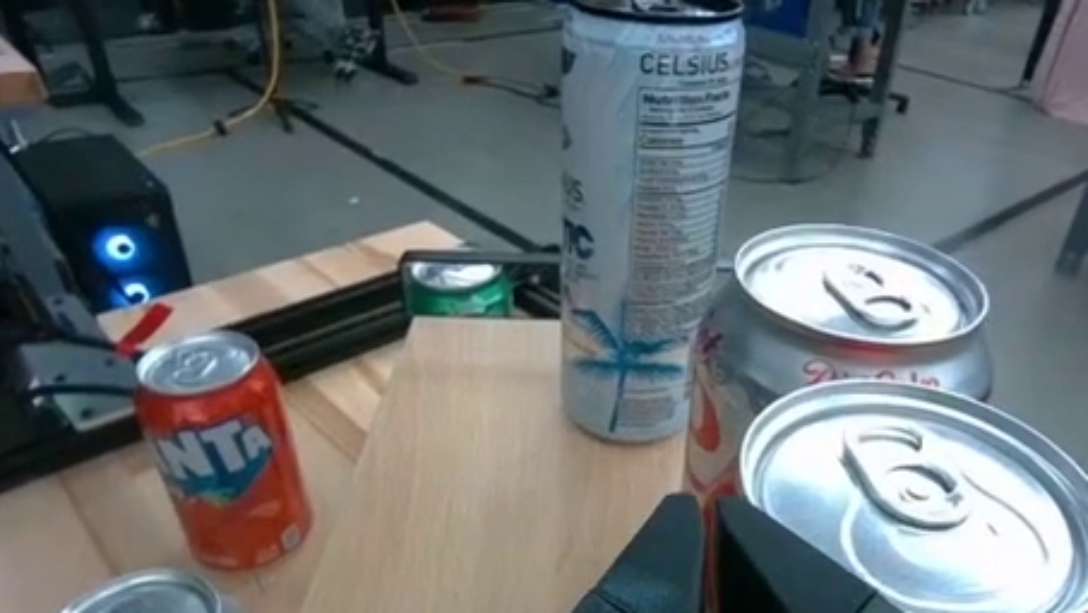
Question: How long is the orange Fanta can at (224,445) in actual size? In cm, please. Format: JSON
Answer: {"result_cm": 12.6}

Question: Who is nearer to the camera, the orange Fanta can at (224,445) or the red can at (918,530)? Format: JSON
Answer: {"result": "red can"}

